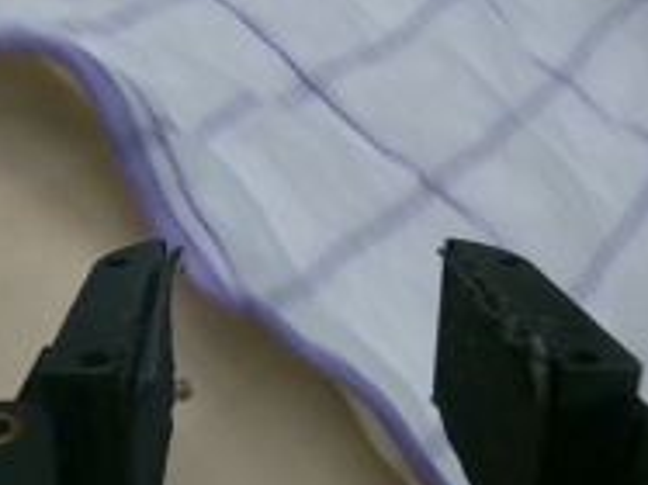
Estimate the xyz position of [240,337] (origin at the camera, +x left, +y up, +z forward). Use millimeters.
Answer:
(18, -20, 157)

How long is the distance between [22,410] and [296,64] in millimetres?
163

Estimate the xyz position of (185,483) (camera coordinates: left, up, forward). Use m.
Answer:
(0.025, -0.044, 0.134)

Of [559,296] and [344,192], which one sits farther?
[344,192]

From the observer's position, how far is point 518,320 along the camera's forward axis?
8.3 cm

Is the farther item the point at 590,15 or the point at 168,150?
the point at 590,15

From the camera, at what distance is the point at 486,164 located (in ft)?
0.734

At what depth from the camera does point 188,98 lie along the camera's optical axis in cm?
19.1

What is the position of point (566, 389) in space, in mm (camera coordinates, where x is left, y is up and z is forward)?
(-22, -14, 73)

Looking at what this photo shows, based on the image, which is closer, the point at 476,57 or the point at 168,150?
the point at 168,150

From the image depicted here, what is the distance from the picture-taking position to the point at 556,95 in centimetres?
26.0

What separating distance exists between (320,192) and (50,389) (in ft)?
0.418

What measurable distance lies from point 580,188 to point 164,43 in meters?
0.130

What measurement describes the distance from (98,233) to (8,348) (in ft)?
0.107

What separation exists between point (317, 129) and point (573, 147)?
91mm

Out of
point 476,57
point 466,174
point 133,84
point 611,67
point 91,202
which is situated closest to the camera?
point 91,202

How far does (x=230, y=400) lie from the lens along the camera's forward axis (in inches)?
5.82

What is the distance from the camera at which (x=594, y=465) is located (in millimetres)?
75

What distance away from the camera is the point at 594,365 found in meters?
0.073

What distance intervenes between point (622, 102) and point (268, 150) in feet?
0.476

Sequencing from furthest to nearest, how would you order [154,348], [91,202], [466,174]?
[466,174], [91,202], [154,348]

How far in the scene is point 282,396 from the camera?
0.503ft

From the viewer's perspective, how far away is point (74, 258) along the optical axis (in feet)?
0.495
